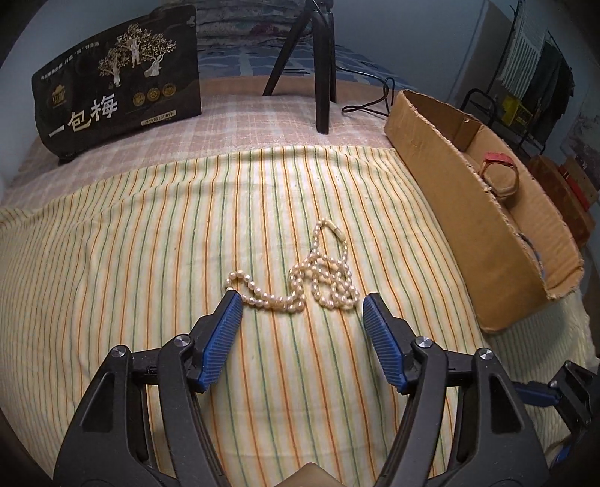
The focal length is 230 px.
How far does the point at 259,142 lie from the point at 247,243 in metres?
0.116

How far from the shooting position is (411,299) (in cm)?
13.1

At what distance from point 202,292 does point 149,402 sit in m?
0.073

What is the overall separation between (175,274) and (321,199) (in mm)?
114

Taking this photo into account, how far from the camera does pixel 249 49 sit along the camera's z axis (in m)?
0.622

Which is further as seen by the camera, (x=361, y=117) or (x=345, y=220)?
(x=361, y=117)

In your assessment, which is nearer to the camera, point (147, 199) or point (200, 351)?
point (200, 351)

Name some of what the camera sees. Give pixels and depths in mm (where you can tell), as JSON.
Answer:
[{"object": "box", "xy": [468, 209], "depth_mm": 131}, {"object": "black tripod", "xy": [322, 75], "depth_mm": 215}, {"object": "clothes rack", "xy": [532, 82]}, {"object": "black printed bag", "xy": [116, 93]}, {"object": "pearl necklace", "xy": [300, 275]}, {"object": "cable", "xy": [370, 103]}]

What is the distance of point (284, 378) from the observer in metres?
0.099

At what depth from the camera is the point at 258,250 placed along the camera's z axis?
5.46 inches

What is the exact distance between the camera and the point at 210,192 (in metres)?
0.160

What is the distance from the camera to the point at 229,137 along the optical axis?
0.211m

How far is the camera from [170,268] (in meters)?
0.124

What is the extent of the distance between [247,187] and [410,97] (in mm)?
223

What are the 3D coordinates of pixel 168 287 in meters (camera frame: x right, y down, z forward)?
(-0.077, 0.029, 0.117)

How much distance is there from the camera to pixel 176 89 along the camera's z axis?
0.201 m

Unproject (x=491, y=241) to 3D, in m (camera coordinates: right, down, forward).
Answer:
(0.122, 0.003, 0.111)

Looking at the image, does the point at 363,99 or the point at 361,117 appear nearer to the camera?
the point at 361,117
